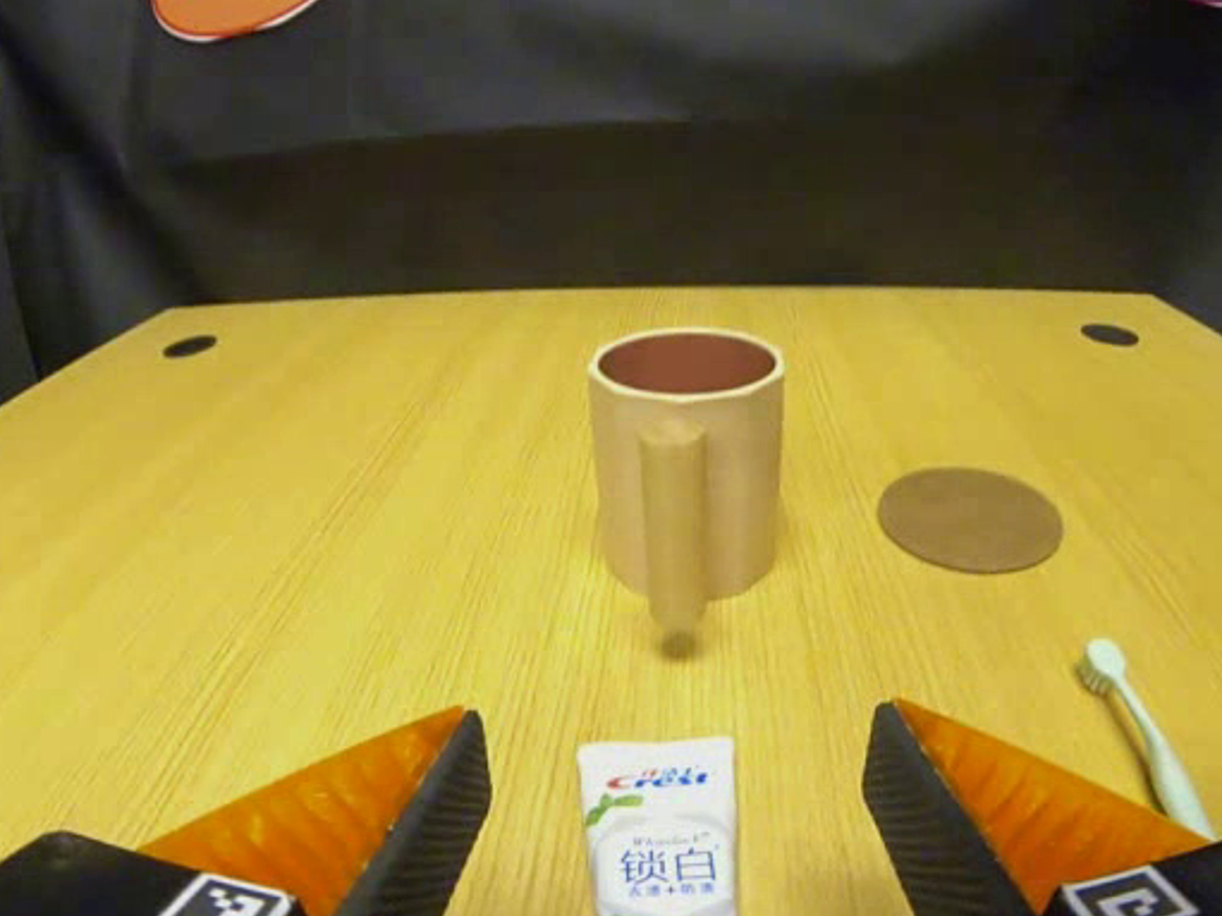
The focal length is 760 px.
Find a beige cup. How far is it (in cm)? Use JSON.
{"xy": [654, 441], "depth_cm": 23.8}
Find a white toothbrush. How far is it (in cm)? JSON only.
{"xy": [1101, 668], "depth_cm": 23.1}
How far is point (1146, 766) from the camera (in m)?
0.196
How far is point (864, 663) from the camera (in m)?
0.259
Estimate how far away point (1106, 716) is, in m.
0.221
